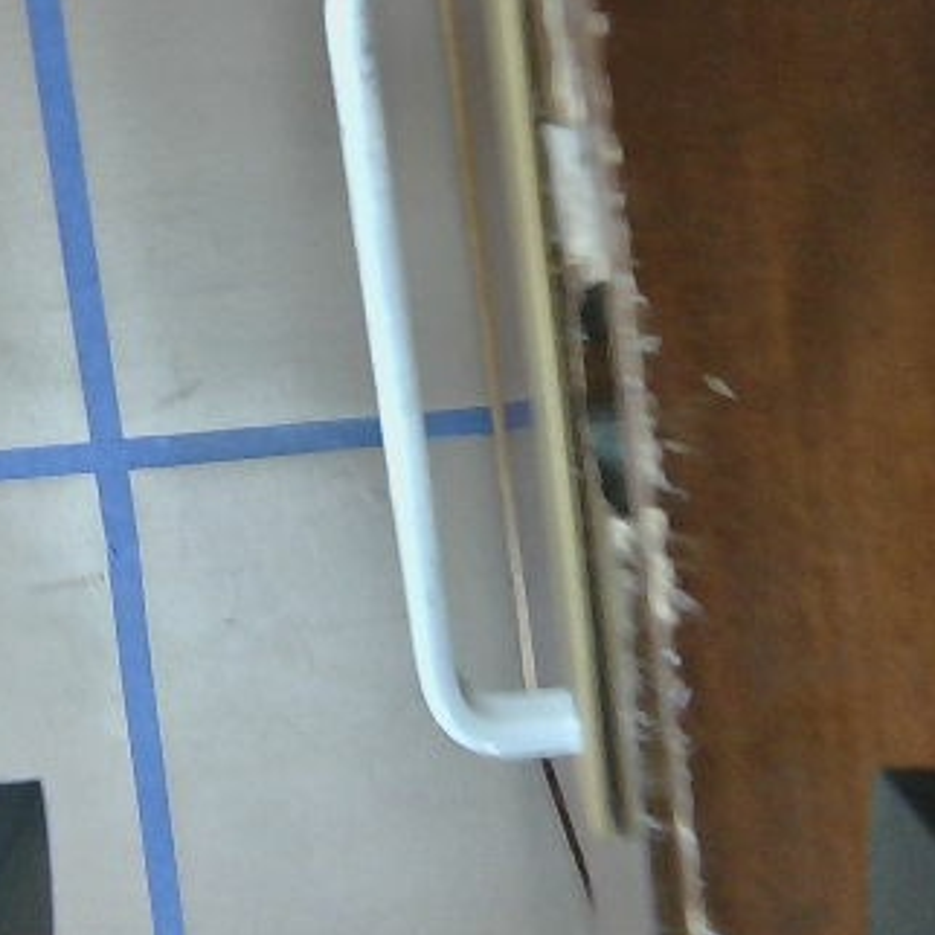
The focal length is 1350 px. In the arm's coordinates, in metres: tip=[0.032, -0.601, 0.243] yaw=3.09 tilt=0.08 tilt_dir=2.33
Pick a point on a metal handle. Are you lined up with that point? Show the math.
Metal handle: at (521, 724)
Going straight down, the gripper lands at: (340, 366)
Error right in the picture ≈ 0.027 m
Error up in the picture ≈ -0.044 m
Picture right, in the arm's axes = (cos(yaw), sin(yaw)) = (cos(3.09), sin(3.09)) = (-0.999, 0.052)
Picture up, in the arm's axes = (-sin(yaw), cos(yaw)) = (-0.052, -0.999)
Move = error right · picture right + error up · picture up = 0.027 · (-0.999, 0.052) + (-0.044) · (-0.052, -0.999) = (-0.025, 0.045) m
Target = tip + move = (0.032, -0.601) + (-0.025, 0.045) = (0.007, -0.556) m
Distance to move = √((-0.025)² + 0.045²) = 0.051 m
Lined up (within 0.02 m)? 0.051 ≥ 0.02, so no
